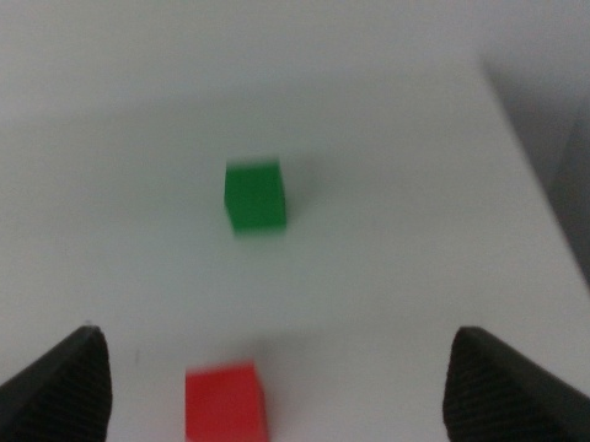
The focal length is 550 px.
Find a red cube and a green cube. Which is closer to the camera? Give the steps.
Red cube: at (224, 394), depth ≈ 36.9 cm
Green cube: at (253, 178), depth ≈ 50.6 cm
Compare the depths: 36.9 < 50.6
Answer: red cube
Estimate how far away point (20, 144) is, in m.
0.687
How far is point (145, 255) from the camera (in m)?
0.535
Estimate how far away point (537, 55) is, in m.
0.640
